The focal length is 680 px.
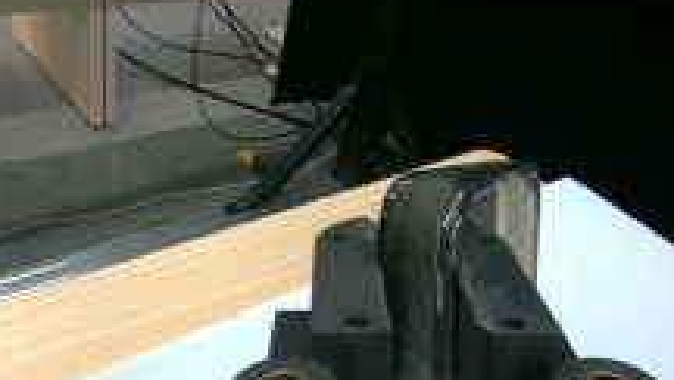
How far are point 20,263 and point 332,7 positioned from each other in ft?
2.825

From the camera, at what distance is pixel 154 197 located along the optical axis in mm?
1613

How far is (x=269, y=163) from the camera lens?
1797mm

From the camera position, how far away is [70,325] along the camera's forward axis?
1.429 feet

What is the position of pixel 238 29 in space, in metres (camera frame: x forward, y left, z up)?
(2.006, 0.285, 0.465)

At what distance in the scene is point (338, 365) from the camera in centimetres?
7.6

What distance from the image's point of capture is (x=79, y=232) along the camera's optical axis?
1.468 m

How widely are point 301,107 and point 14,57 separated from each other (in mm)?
866

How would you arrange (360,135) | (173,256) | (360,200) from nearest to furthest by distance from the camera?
(173,256)
(360,200)
(360,135)

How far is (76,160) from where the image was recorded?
1668 mm

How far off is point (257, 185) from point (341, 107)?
0.276 meters

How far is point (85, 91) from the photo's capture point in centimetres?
178.3

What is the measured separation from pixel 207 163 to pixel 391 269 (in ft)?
5.590

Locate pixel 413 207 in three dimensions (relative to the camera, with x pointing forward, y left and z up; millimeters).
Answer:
(95, -11, -2)

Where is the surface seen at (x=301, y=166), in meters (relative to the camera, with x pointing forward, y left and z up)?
(1.624, 0.085, 0.054)

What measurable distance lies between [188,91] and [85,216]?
2.115 feet

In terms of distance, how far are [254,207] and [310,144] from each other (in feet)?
0.653

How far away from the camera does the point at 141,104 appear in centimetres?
193.5

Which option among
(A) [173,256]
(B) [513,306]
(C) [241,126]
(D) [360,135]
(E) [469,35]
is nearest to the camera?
(B) [513,306]

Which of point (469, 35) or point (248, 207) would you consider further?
point (248, 207)

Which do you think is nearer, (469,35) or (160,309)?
(160,309)

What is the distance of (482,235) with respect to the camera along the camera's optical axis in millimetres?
98

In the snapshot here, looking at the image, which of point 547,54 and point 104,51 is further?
point 104,51
